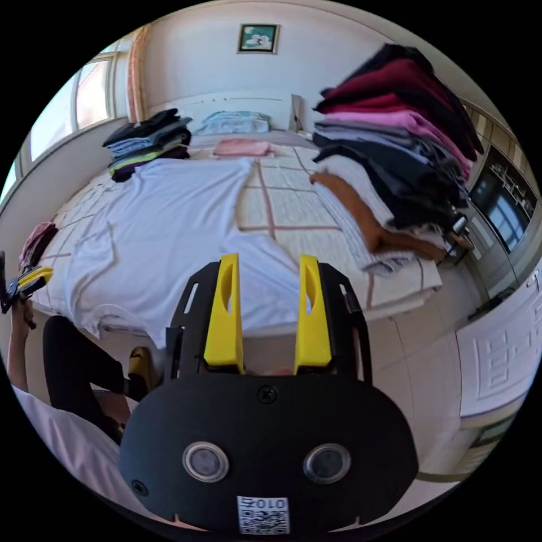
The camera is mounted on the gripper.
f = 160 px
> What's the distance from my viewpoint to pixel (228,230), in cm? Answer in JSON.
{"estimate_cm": 27.2}
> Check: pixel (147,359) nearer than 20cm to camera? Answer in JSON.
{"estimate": false}
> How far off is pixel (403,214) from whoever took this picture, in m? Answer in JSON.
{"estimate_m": 0.172}
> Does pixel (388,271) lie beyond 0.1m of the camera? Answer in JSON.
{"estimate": true}
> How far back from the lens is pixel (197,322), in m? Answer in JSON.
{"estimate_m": 0.072}
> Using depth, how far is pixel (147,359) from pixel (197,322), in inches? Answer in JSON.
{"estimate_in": 32.6}
